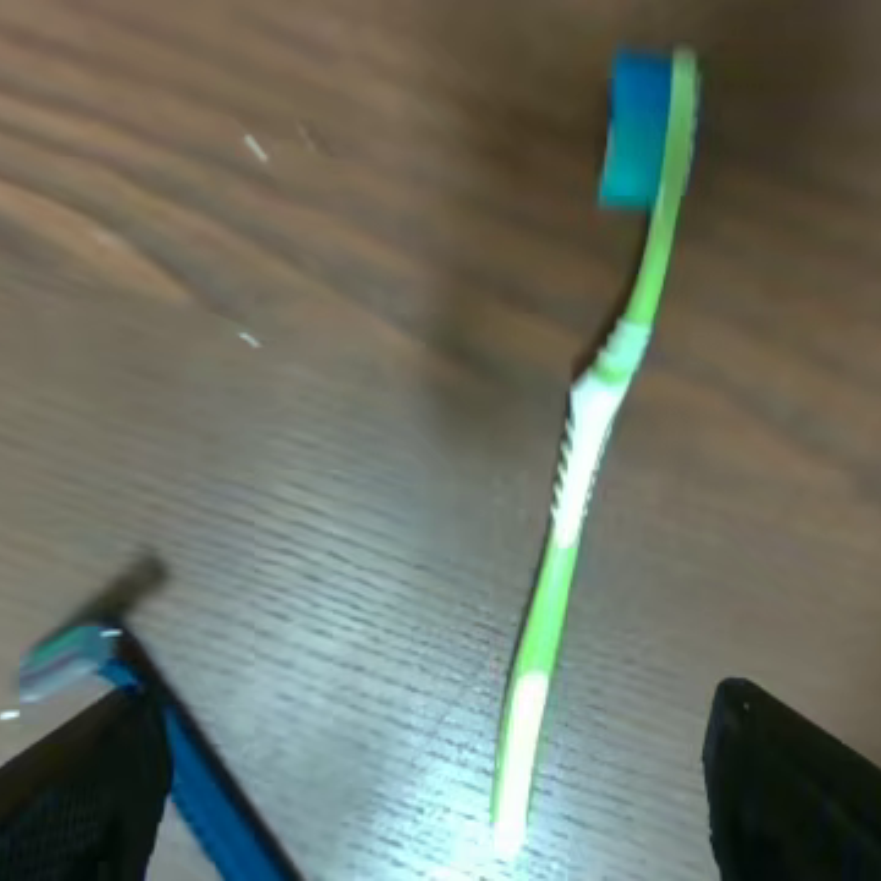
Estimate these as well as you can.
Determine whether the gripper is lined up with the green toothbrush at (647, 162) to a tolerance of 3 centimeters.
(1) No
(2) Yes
(1) No
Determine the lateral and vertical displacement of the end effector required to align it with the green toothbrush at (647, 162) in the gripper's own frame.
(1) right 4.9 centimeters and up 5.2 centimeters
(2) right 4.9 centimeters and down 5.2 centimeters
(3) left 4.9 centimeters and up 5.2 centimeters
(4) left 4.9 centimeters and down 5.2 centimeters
(1) right 4.9 centimeters and up 5.2 centimeters
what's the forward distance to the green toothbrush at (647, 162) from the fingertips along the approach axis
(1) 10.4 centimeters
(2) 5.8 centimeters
(1) 10.4 centimeters
